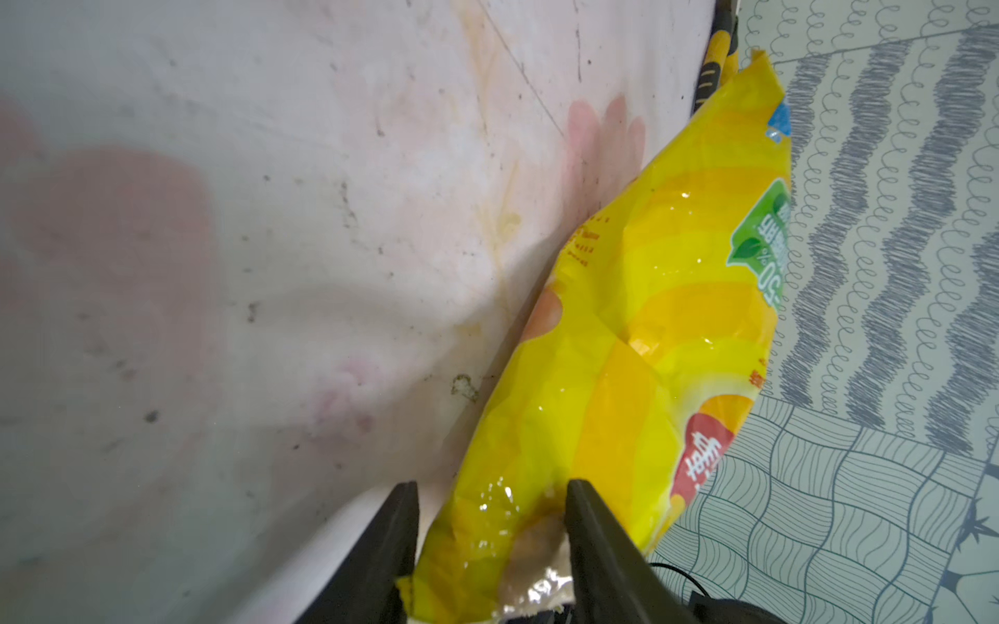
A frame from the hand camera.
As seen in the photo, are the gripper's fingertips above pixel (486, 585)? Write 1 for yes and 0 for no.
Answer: 1
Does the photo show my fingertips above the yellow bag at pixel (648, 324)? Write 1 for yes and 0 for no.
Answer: 0
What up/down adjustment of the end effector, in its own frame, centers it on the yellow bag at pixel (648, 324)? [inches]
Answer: up: 1.1
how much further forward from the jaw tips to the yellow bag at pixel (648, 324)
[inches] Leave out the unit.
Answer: 1.6
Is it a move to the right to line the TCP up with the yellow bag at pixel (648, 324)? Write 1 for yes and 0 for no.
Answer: 1
